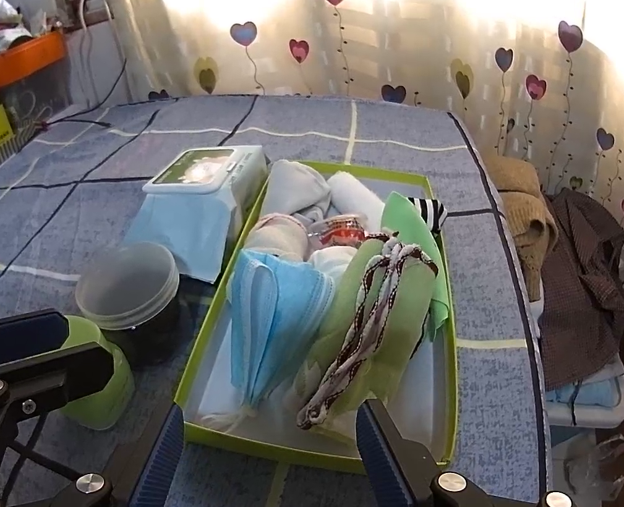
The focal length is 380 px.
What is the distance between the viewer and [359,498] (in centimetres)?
17.4

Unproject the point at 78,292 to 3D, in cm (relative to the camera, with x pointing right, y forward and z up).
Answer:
(-14.9, 21.0, -2.1)

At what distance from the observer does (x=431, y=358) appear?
0.24 meters

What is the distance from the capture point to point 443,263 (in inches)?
10.66

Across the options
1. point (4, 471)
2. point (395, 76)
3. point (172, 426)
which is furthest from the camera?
point (395, 76)

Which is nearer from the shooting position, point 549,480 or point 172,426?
point 172,426

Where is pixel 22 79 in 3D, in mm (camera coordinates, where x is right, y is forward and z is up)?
(-612, 598, 421)

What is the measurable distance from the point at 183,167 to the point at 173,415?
245 mm

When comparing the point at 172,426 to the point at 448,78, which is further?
the point at 448,78

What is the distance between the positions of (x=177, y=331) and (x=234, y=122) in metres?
0.39

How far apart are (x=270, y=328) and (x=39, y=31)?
2.948 ft

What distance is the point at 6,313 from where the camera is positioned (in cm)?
26.5

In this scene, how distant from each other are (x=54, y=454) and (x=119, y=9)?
72.4cm

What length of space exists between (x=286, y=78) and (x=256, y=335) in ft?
1.94

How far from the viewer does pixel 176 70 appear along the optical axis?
0.66 metres

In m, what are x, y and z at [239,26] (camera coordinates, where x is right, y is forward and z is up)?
(-0.112, 0.572, 0.402)

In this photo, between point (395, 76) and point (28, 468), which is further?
point (395, 76)

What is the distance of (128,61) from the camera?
62.3 cm

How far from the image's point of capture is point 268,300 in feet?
0.64

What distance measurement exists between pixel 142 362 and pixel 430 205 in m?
0.24

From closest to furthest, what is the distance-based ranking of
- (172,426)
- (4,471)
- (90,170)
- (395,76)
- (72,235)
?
(172,426) → (4,471) → (72,235) → (90,170) → (395,76)

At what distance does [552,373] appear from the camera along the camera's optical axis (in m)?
0.55

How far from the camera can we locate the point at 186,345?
0.25m
